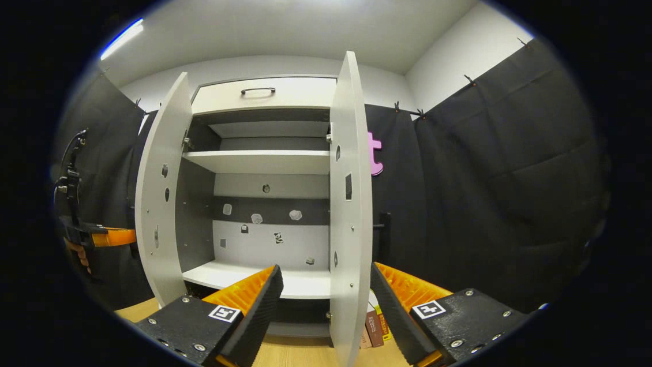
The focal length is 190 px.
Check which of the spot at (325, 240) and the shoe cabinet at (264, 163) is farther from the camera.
The spot at (325, 240) is further away.
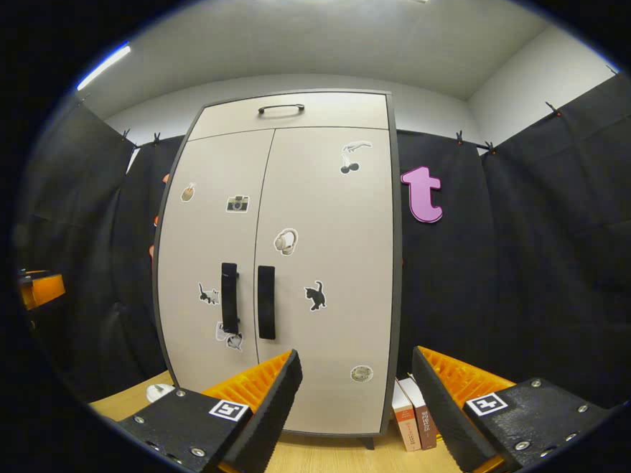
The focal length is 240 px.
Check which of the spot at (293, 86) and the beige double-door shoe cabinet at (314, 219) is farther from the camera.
The spot at (293, 86) is further away.
